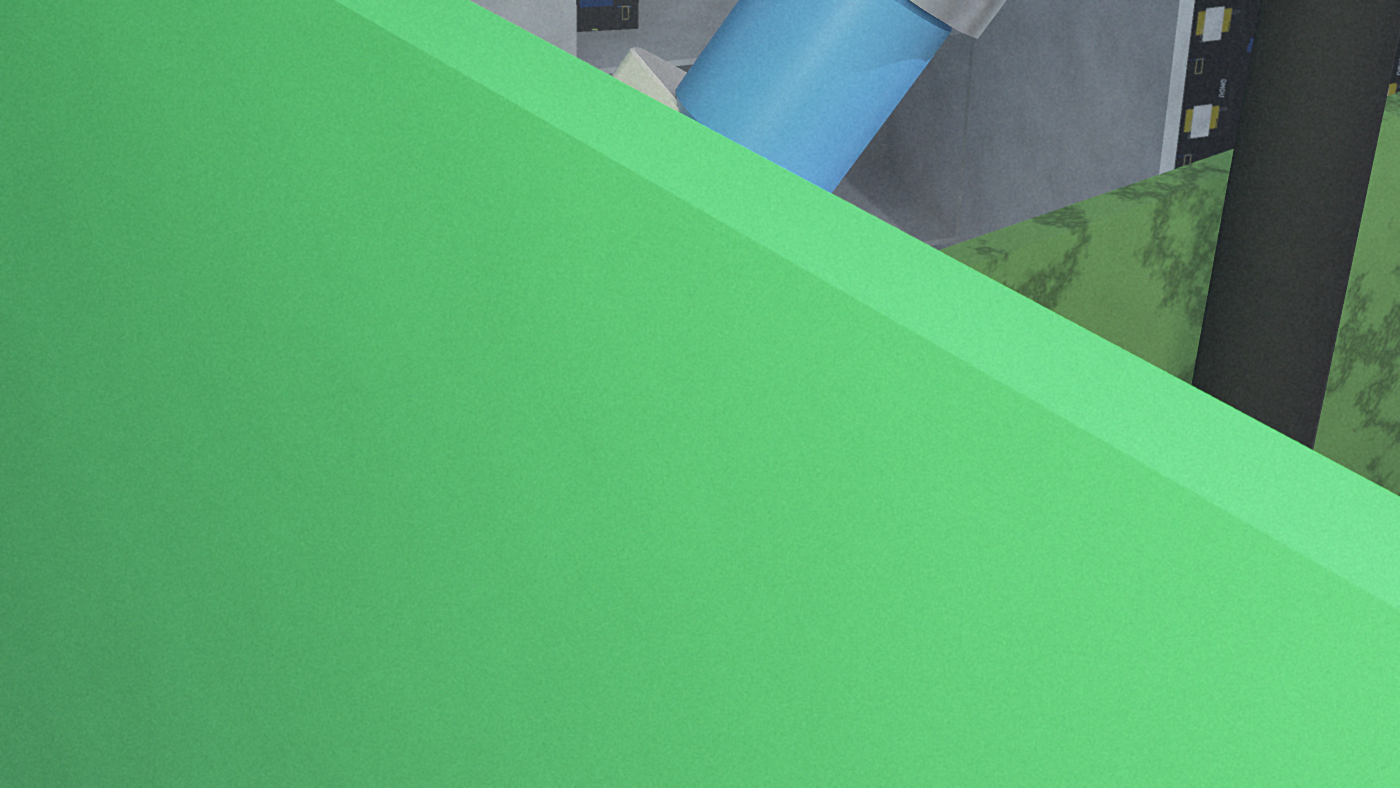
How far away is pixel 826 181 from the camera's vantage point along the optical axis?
69.2 centimetres

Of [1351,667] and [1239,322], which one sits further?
[1239,322]

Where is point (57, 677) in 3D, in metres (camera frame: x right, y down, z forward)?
(-0.182, 0.080, 0.703)

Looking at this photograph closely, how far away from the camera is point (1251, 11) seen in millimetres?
3671

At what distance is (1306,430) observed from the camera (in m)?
1.030

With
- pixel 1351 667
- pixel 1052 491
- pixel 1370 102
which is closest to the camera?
pixel 1351 667

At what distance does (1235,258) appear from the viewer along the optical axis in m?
1.000

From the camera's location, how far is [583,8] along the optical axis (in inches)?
98.49

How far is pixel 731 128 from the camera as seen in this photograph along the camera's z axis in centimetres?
67.9

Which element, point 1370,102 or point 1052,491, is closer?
point 1052,491

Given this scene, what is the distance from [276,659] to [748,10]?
23.0 centimetres

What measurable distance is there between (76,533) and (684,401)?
12.07 inches

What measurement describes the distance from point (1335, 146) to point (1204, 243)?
9.34 inches

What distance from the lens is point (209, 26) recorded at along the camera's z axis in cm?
49.7

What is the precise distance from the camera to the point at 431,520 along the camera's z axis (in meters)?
0.481

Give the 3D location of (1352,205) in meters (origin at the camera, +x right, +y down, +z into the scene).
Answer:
(0.258, -0.075, 0.982)

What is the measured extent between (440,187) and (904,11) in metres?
0.258

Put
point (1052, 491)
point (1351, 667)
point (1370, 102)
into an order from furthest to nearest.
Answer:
point (1370, 102) > point (1052, 491) > point (1351, 667)

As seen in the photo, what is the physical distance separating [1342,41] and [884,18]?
1.108 feet

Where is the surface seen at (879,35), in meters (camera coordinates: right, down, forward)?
(0.048, -0.097, 0.669)

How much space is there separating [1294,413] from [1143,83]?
47.58 inches

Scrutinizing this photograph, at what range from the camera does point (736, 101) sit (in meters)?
0.678
